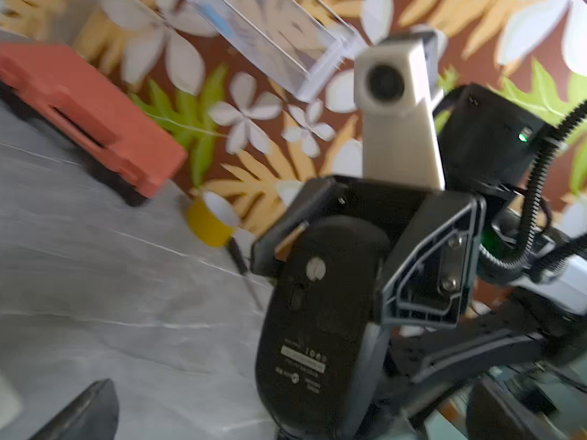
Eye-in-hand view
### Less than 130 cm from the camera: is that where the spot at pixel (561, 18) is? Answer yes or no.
Yes

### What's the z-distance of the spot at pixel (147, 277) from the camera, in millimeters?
It's roughly 459 mm from the lens.

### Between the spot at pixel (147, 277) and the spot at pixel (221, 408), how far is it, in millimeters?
Roughly 175 mm in a straight line.

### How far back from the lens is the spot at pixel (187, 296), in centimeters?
It's about 49.4 cm away.

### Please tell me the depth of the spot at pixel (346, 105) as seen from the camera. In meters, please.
I'd estimate 0.669 m.

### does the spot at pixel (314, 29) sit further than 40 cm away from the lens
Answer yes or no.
Yes

